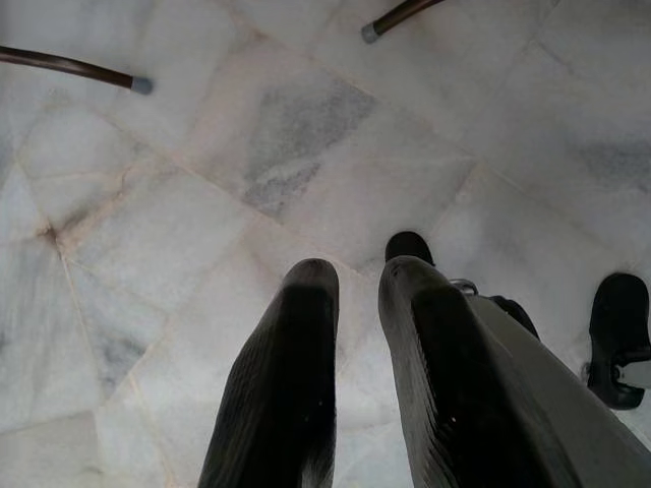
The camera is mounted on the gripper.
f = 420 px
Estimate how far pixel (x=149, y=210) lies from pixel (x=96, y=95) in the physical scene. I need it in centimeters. ~23.6 centimeters
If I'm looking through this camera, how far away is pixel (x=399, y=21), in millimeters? ~616 millimeters
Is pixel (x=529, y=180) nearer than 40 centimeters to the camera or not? no
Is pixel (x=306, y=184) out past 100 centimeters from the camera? no
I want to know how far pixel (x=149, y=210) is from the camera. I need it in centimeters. ~71.8 centimeters
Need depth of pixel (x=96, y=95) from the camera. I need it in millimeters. ~734 millimeters
